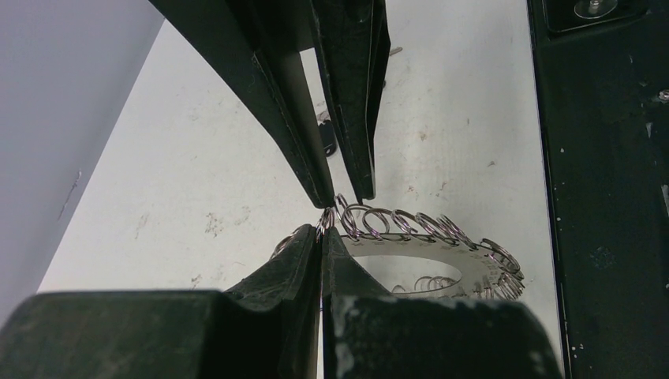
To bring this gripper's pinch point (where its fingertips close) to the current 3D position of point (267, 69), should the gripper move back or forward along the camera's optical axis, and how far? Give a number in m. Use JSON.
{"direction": "back", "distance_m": 0.035}

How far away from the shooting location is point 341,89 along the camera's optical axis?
11.9cm

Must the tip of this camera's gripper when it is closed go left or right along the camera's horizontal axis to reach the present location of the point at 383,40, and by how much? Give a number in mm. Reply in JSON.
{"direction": "right", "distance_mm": 28}

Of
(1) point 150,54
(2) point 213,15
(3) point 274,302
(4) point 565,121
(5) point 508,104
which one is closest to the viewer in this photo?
(3) point 274,302

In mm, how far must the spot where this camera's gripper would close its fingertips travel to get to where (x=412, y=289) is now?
157

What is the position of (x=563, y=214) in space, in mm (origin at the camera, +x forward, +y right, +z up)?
(248, 169, -15)

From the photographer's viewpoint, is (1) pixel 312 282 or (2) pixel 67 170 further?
(2) pixel 67 170

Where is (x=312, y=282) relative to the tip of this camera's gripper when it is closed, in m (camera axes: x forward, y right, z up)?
(-0.044, -0.001, -0.010)

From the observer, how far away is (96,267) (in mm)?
492

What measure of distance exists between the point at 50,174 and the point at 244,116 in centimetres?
41.4

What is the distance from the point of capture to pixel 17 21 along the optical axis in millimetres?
563

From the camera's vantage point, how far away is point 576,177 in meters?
0.253

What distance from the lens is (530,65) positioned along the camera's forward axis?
0.309 meters

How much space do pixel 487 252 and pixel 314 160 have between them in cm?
11.8

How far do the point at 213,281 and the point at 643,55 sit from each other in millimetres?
442

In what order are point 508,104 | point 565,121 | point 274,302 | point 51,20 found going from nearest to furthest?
point 274,302 < point 565,121 < point 508,104 < point 51,20

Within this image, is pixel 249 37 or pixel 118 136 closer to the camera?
pixel 249 37

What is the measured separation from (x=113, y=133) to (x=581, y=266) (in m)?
0.745

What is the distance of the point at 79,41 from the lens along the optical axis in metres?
0.645

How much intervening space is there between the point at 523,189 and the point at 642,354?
0.406ft

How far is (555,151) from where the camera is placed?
268mm

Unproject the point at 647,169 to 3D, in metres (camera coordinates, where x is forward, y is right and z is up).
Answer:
(0.234, 0.218, 0.017)

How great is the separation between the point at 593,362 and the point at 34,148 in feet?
2.614

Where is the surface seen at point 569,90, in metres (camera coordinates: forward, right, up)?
(0.282, 0.198, 0.086)

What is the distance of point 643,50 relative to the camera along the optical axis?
0.266 metres

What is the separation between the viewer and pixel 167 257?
429mm
